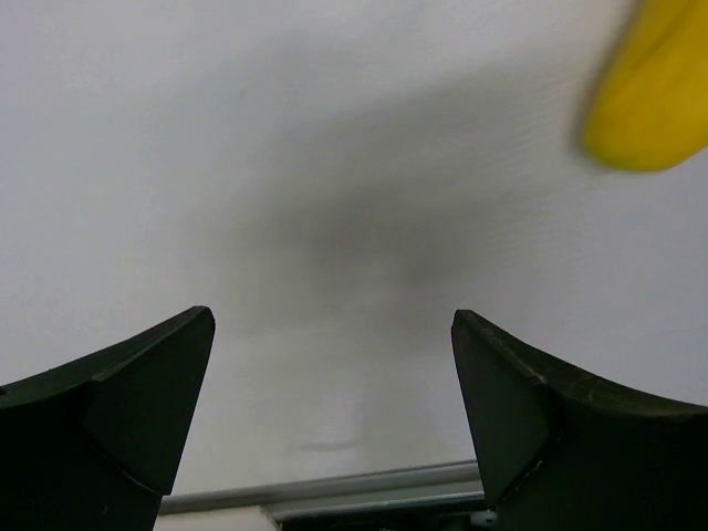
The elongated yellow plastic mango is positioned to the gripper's right.
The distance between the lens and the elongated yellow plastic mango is 16.3 cm.
